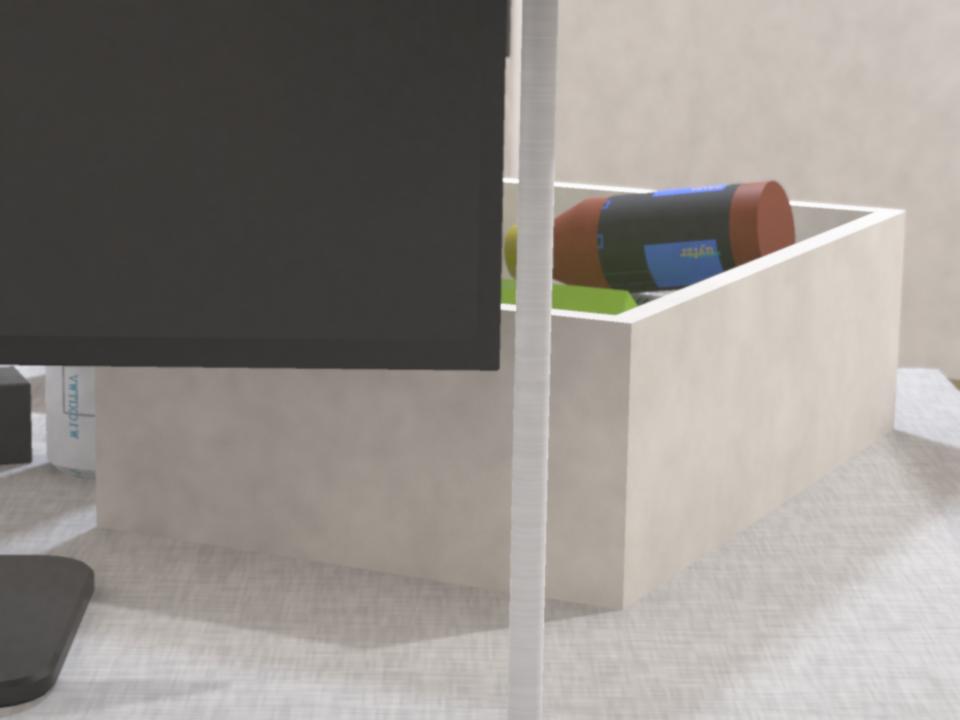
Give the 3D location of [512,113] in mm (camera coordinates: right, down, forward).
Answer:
(42, -320, 3234)

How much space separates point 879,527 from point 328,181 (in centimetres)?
35.8

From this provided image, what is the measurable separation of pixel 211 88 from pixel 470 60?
0.319 feet

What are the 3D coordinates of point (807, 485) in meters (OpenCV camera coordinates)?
(0.162, 0.062, 1.228)

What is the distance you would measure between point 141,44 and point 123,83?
0.016 meters

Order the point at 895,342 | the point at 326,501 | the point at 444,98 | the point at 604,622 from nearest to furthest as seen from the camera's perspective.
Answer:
the point at 444,98
the point at 604,622
the point at 326,501
the point at 895,342

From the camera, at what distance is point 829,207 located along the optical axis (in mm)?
1340

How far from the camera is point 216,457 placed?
1.098 meters

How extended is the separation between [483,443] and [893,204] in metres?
3.755

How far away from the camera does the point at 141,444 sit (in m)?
1.114

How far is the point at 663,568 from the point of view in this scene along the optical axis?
1.059 meters

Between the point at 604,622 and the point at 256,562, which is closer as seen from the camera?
the point at 604,622

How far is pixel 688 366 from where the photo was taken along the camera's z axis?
106.1 centimetres

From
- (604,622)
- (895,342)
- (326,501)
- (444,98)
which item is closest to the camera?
(444,98)

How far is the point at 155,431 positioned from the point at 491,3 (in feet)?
0.948

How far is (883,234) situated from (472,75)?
43.0 cm

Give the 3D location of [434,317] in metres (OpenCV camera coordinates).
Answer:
(-0.017, -0.016, 0.947)

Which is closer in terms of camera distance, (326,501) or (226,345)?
(226,345)

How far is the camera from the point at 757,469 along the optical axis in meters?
1.157

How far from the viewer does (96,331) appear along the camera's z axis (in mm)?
944

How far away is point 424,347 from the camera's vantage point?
95.0 cm

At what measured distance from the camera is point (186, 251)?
939 millimetres
